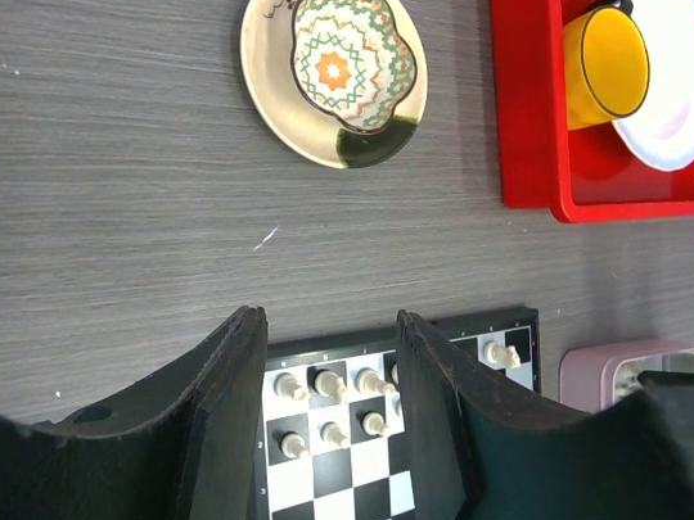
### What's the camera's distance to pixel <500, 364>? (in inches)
17.1 inches

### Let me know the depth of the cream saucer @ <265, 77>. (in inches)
13.4 inches

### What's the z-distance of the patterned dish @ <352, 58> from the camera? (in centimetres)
37.1 centimetres

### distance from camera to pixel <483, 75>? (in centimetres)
45.0 centimetres

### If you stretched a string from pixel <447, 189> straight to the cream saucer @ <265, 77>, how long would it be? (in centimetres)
17.9 centimetres

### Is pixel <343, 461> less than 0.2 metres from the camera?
no

